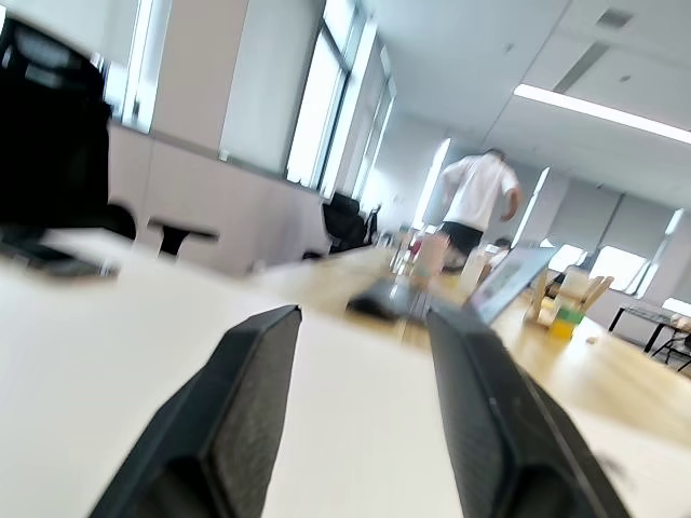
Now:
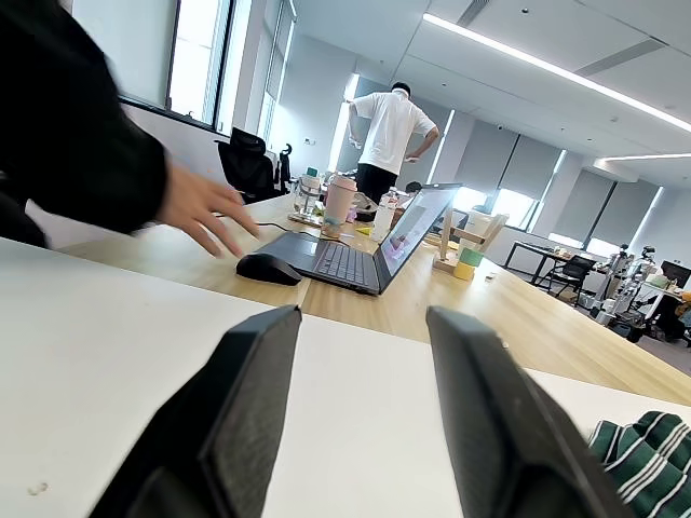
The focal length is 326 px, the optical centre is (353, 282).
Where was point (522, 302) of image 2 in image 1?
[631, 371]
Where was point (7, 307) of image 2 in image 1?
[205, 313]
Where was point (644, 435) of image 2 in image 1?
out of view
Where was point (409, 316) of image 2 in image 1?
hidden
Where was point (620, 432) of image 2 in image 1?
out of view
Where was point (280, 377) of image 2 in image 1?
on the gripper
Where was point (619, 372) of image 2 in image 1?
out of view
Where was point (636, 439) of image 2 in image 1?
out of view
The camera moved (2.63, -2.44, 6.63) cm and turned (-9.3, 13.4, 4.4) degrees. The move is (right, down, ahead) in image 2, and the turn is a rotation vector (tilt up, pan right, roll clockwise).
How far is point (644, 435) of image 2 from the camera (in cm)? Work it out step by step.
Same point in image 1: out of view, so can't triangulate
Depth ≈ 27.5 cm
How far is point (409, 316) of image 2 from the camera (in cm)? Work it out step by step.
Same point in image 1: hidden, so can't triangulate
Depth ≈ 49.1 cm
